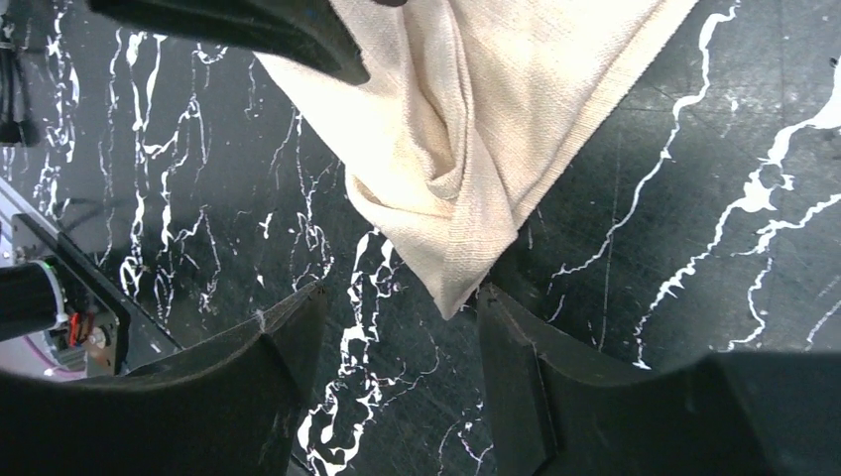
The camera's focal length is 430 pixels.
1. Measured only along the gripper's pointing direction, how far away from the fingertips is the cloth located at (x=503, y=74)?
62 millimetres
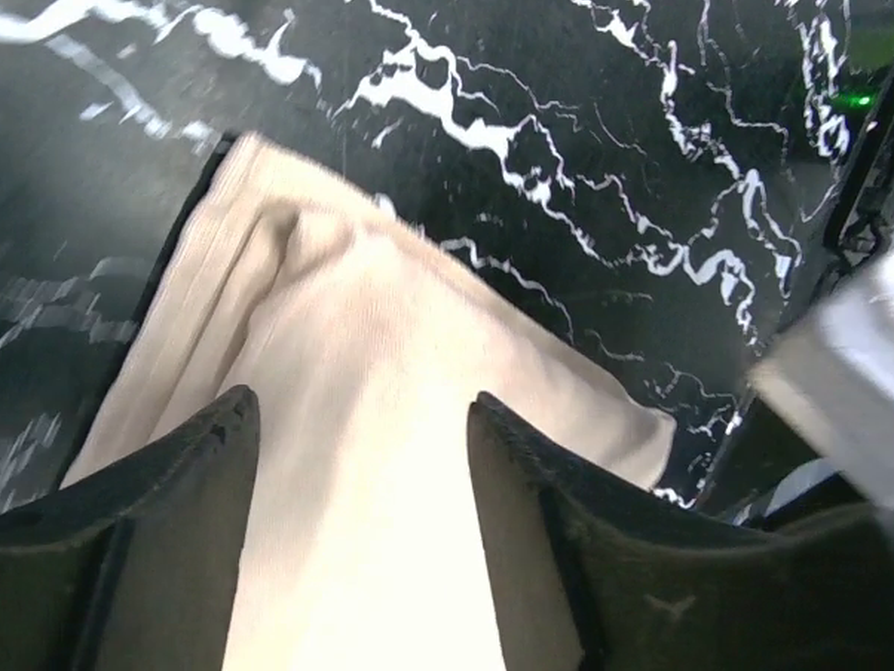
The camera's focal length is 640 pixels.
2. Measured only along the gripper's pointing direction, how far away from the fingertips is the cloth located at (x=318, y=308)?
34 millimetres
